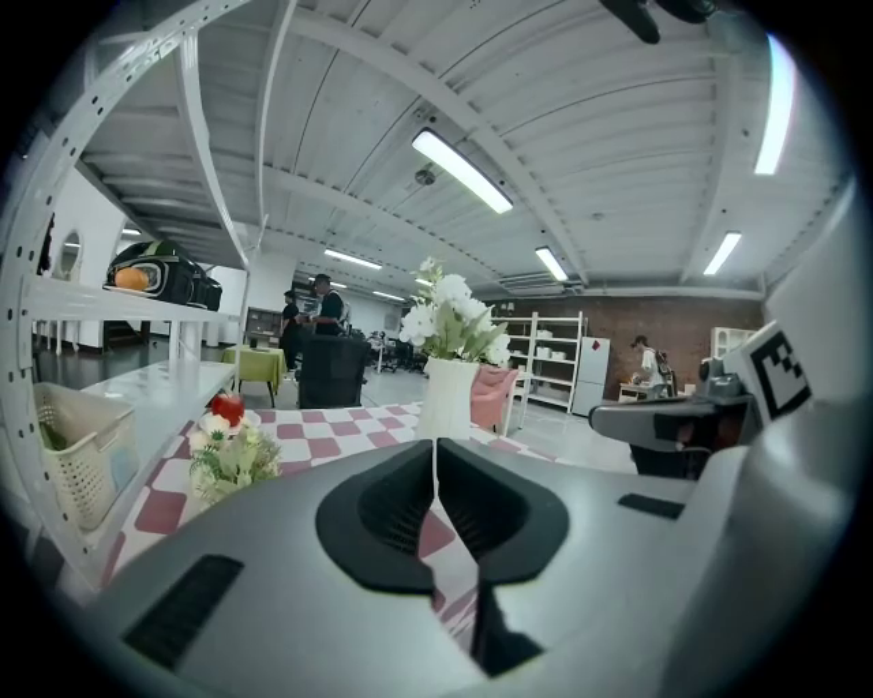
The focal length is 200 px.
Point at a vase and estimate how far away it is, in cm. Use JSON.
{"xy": [444, 417], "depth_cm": 28.8}
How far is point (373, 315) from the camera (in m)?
6.04
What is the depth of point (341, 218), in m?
2.99
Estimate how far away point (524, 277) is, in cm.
438.4
